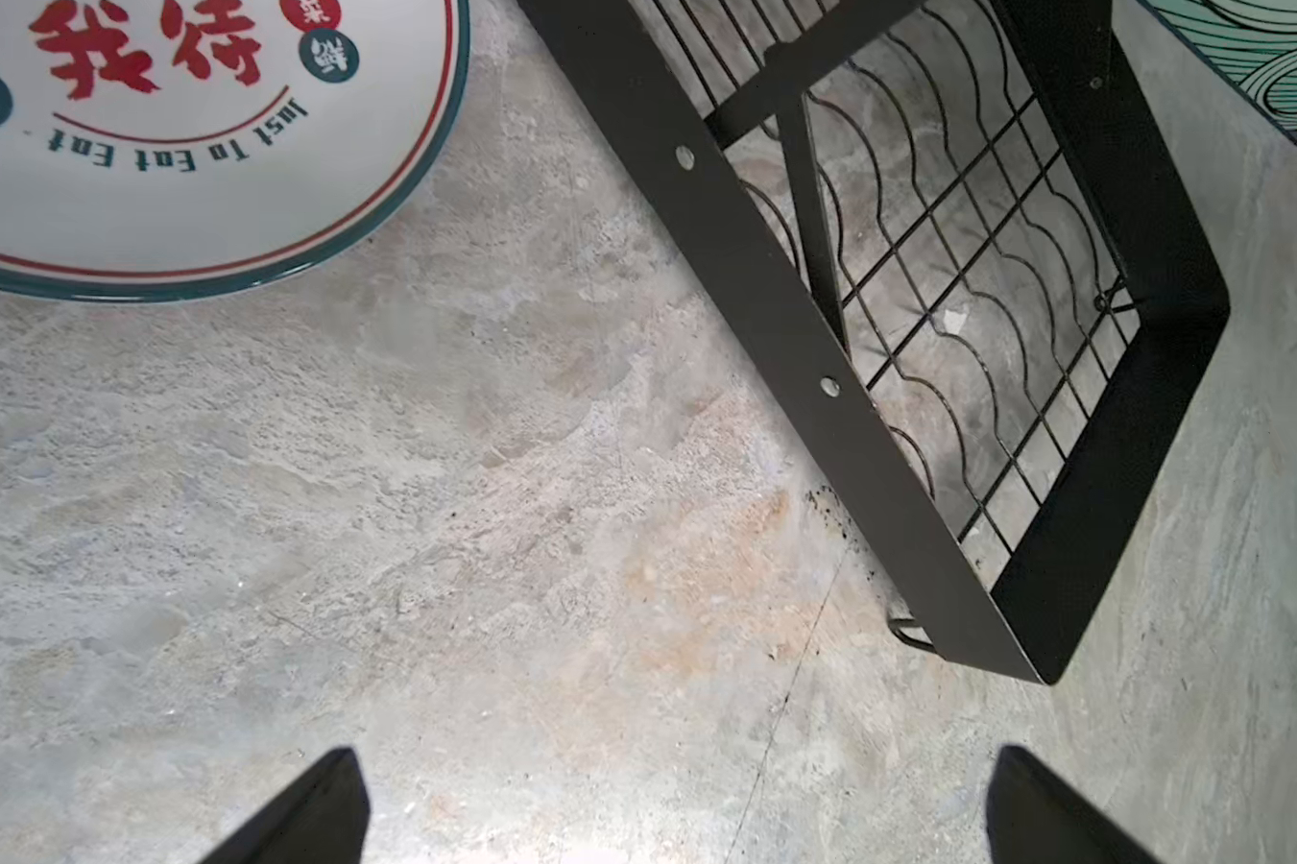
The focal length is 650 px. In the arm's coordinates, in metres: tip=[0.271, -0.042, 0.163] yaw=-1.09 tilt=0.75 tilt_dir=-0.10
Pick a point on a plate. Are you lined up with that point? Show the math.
Plate: at (116, 42)
Going straight down, the gripper lands at: (473, 618)
Error right in the picture ≈ -0.113 m
Error up in the picture ≈ 0.167 m
Picture right, in the arm's axes = (cos(yaw), sin(yaw)) = (cos(-1.09), sin(-1.09)) = (0.462, -0.887)
Picture up, in the arm's axes = (-sin(yaw), cos(yaw)) = (0.887, 0.462)
Move = error right * picture right + error up * picture up = -0.113 * (0.462, -0.887) + 0.167 * (0.887, 0.462) = (0.096, 0.177) m
New position = tip + move = (0.271, -0.042) + (0.096, 0.177) = (0.367, 0.135) m
Length of the move = sqrt(0.096^2 + 0.177^2) = 0.201 m
Lined up (within 0.02 m)? 0.201 >= 0.02, so no
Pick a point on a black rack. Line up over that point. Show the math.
Black rack: at (968, 382)
Going straight down, the gripper lands at: (473, 618)
Error right in the picture ≈ 0.271 m
Error up in the picture ≈ 0.100 m
Picture right, in the arm's axes = (cos(yaw), sin(yaw)) = (cos(-1.09), sin(-1.09)) = (0.462, -0.887)
Picture up, in the arm's axes = (-sin(yaw), cos(yaw)) = (0.887, 0.462)
Move = error right * picture right + error up * picture up = 0.271 * (0.462, -0.887) + 0.100 * (0.887, 0.462) = (0.214, -0.194) m
New position = tip + move = (0.271, -0.042) + (0.214, -0.194) = (0.485, -0.236) m
Length of the move = sqrt(0.214^2 + (-0.194)^2) = 0.289 m
Already lined up (within 0.02 m)? 0.289 >= 0.02, so no
